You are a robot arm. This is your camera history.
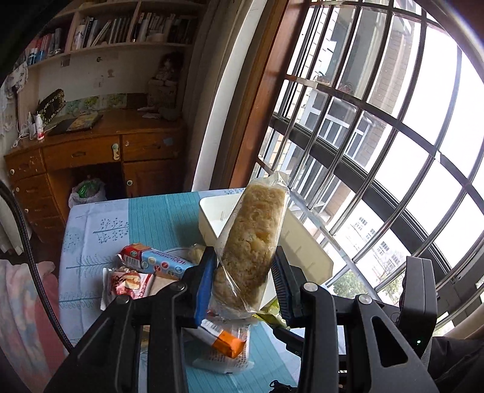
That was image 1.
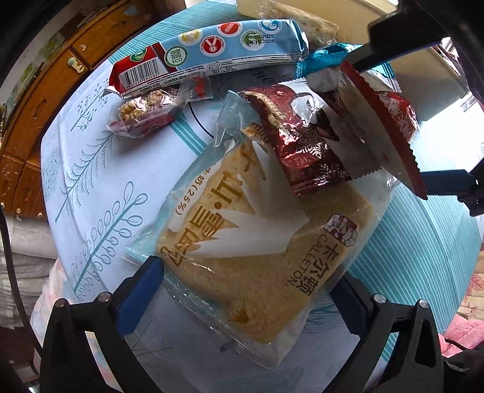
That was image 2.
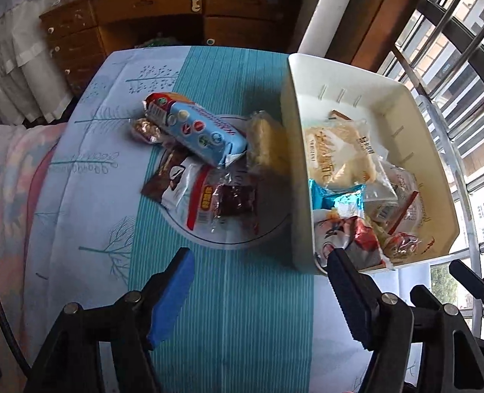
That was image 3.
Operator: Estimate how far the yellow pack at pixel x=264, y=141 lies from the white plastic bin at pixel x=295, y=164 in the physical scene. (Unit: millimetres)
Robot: Roughly 46 mm
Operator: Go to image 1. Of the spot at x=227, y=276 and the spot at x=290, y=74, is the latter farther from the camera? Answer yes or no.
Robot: Yes
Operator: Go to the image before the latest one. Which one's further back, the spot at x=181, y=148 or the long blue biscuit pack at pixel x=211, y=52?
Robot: The spot at x=181, y=148
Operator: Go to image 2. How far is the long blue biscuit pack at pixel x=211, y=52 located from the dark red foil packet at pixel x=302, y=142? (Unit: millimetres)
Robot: Roughly 94 mm
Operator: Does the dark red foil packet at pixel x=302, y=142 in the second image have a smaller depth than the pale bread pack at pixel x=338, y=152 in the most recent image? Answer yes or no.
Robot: Yes
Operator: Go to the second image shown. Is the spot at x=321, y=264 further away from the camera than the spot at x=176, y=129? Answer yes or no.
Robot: No
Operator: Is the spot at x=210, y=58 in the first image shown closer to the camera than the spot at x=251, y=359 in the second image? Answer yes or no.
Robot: No
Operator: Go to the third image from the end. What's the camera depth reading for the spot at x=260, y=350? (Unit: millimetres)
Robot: Roughly 287 mm
